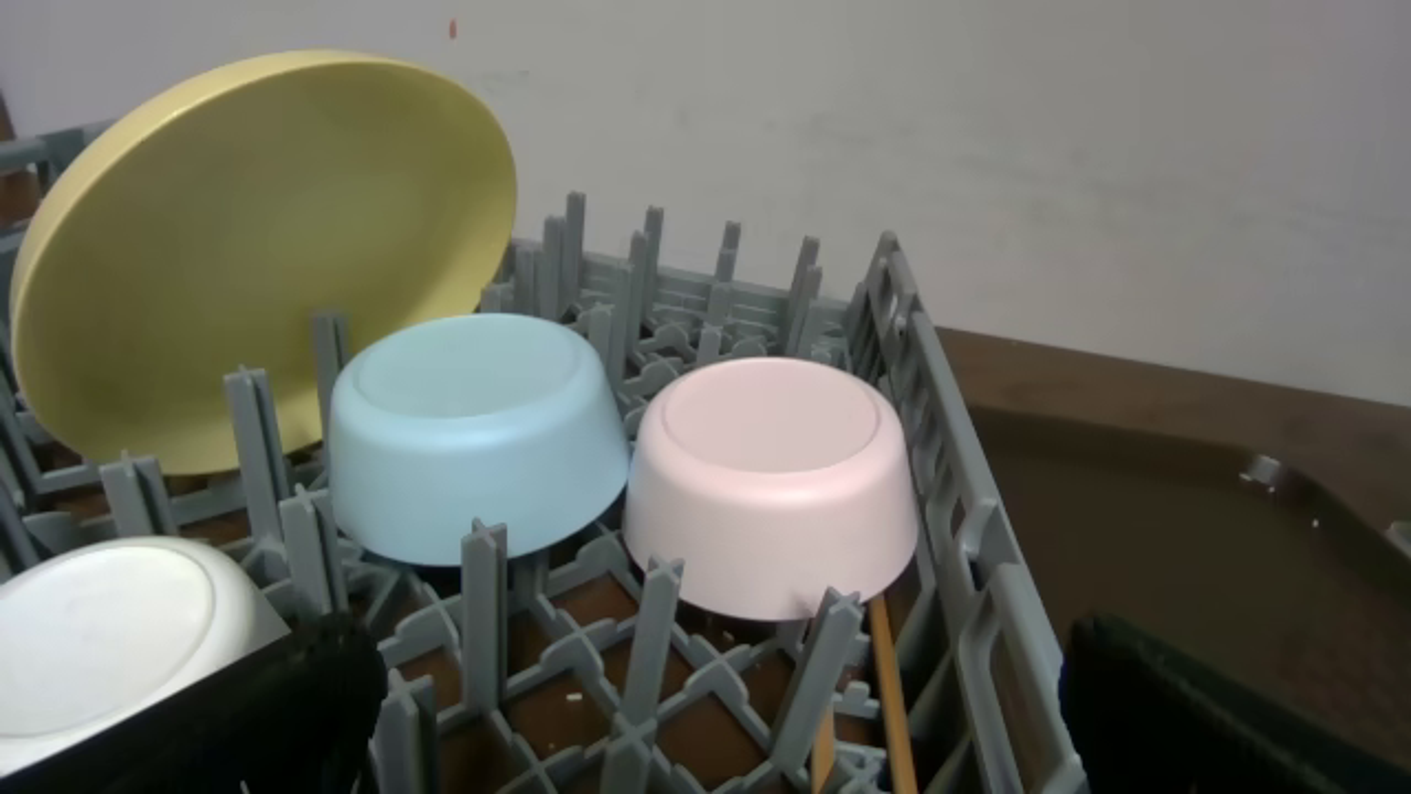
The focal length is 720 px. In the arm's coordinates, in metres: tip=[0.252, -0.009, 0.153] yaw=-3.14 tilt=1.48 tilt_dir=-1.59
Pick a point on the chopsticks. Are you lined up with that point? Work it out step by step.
Chopsticks: pixel (887, 706)
Spot straight below the gripper: below the picture
Gap right in the picture: about 0.093 m
Gap up in the picture: about 0.101 m
Picture right, in the arm's axes = (cos(yaw), sin(yaw)) = (cos(-3.14), sin(-3.14)) = (-1.000, -0.002)
Picture up, in the arm's axes = (-sin(yaw), cos(yaw)) = (0.002, -1.000)
Move = gap right * picture right + gap up * picture up = 0.093 * (-1.000, -0.002) + 0.101 * (0.002, -1.000) = (-0.093, -0.101) m
Target = tip + move = (0.252, -0.009) + (-0.093, -0.101) = (0.159, -0.110) m
Distance to move = sqrt((-0.093)^2 + (-0.101)^2) = 0.137 m
Lined up (within 0.02 m)? 0.137 >= 0.02, so no
